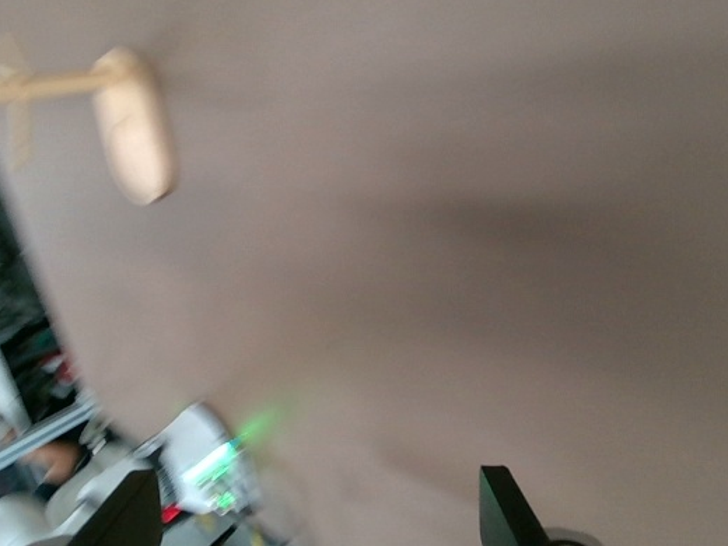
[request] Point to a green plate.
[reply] I don't see the green plate anywhere in the frame.
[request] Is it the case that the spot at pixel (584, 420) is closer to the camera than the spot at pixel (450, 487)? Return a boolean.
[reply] true
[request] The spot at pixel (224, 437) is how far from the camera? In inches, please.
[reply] The camera sees the spot at pixel (224, 437) at a depth of 40.0 inches.
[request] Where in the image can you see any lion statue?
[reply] I'd need a view that shows the lion statue, and this one doesn't.
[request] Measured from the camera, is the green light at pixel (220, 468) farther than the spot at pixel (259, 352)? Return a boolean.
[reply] true
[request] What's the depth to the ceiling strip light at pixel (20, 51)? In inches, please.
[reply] I can't see the ceiling strip light here.
